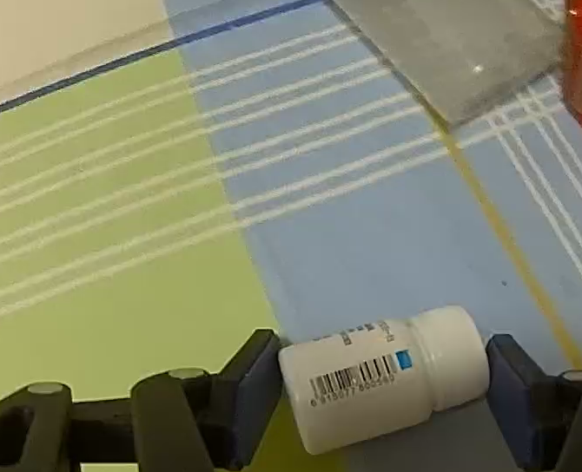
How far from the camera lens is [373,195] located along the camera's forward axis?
0.19 m

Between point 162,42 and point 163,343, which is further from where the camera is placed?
point 162,42

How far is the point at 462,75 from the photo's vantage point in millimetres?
190

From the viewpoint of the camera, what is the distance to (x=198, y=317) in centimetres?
17.7

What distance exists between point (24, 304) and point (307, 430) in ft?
0.31

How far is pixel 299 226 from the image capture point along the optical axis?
0.18 meters

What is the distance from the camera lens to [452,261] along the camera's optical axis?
0.18 m

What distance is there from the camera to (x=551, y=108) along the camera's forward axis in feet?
0.63

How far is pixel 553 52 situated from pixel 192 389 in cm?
15.3

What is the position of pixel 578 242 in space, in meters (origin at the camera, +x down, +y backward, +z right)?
(0.003, -0.176, 0.083)

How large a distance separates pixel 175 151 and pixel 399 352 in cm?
9.6

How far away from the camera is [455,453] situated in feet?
0.51

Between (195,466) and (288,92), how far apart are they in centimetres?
14.4

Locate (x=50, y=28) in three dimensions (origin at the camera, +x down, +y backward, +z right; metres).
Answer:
(-0.073, -0.217, -0.090)

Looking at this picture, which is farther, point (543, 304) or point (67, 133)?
point (67, 133)

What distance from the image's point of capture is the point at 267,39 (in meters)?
0.21

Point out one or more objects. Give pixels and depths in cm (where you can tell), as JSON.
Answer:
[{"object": "small white pill bottle", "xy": [381, 376], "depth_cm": 13.9}, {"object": "clear plastic cup", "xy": [435, 16]}]

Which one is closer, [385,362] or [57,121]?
[385,362]
